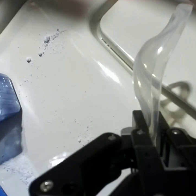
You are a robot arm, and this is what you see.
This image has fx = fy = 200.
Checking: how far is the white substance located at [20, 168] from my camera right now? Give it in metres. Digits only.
0.258
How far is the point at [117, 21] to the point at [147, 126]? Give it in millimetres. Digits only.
169
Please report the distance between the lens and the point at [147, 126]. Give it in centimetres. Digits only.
13.7
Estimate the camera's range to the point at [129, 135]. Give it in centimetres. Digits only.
13.2
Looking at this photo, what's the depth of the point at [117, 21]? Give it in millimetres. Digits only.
257
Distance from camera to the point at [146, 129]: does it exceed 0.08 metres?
Yep
